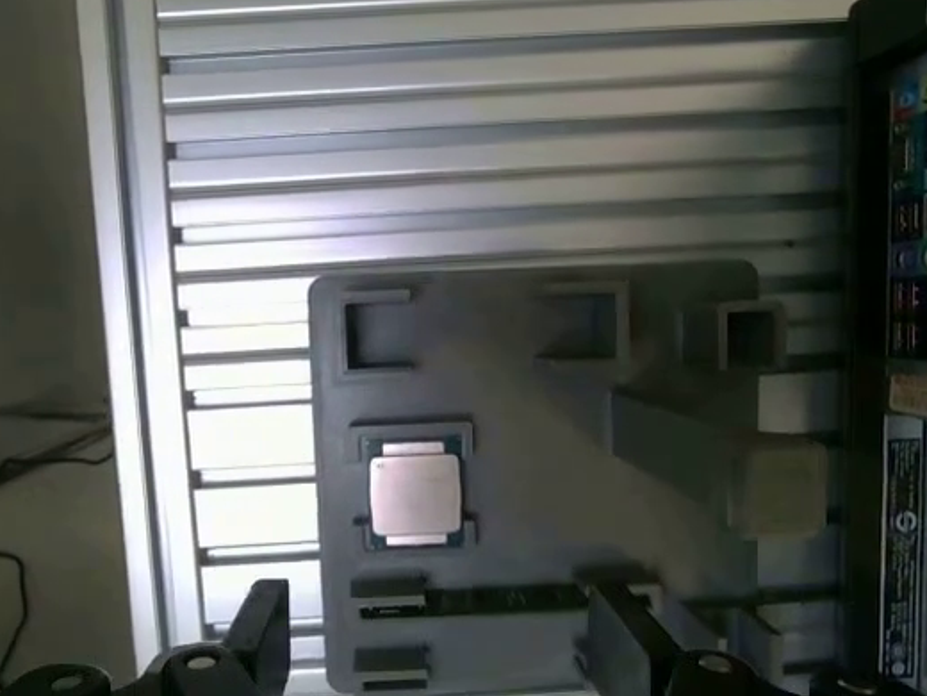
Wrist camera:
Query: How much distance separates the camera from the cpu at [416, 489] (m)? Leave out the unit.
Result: 0.320
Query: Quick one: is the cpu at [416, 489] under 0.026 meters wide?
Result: No
